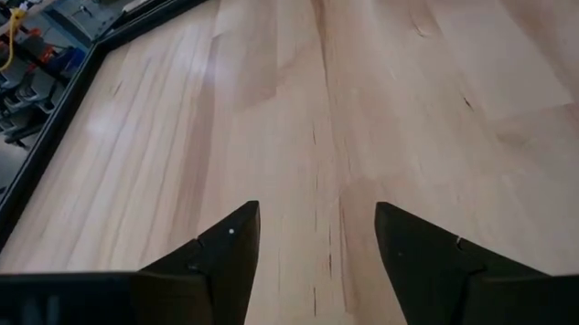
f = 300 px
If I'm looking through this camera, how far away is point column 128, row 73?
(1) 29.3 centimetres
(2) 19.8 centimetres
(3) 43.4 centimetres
3
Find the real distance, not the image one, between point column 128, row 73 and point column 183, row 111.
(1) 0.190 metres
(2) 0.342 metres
1
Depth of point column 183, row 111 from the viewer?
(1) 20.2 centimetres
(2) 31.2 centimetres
2
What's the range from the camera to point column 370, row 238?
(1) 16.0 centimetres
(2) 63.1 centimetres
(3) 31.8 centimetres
1
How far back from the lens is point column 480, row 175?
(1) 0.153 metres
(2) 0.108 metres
1
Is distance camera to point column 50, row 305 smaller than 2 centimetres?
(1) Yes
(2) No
2
